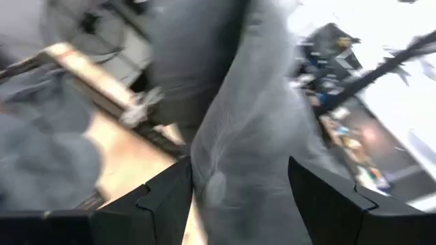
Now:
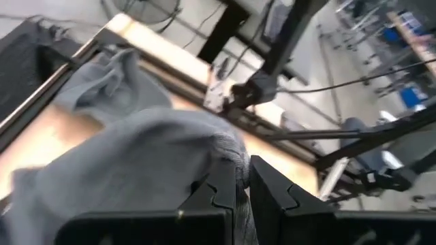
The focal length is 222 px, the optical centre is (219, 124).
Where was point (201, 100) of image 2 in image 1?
[119, 117]
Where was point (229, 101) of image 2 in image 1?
[143, 120]
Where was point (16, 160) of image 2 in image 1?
out of view
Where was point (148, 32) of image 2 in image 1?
[86, 61]
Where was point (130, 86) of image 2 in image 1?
[60, 96]
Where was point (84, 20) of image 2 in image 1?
[19, 37]
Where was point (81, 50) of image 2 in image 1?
[19, 63]
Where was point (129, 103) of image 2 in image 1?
[55, 108]
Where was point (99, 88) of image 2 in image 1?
[29, 93]
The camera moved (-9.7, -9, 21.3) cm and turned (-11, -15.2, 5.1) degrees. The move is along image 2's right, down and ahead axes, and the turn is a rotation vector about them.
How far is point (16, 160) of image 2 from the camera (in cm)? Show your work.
In image 1: out of view, so can't triangulate
Estimated depth ≈ 33.5 cm
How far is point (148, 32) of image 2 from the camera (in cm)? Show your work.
In image 1: (86, 61)
Lens distortion: small
With the camera's turn undone = (86, 61) rotated by (11, 15.2, -5.1) degrees = (144, 32)
Parallax in x = 144 - 148 = -4 px, too small to triangulate
Estimated depth ≈ 63.9 cm
